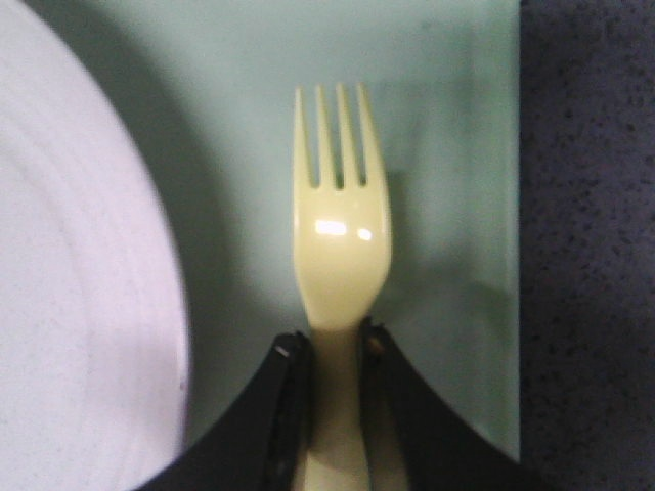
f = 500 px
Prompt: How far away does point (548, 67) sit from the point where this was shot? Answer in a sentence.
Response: The distance from the camera to point (548, 67) is 13.9 centimetres.

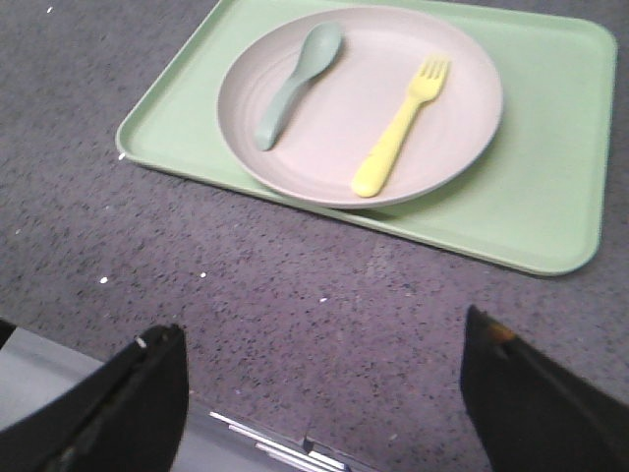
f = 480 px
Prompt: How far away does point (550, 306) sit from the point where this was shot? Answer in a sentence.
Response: The distance from the camera to point (550, 306) is 30.4 centimetres.

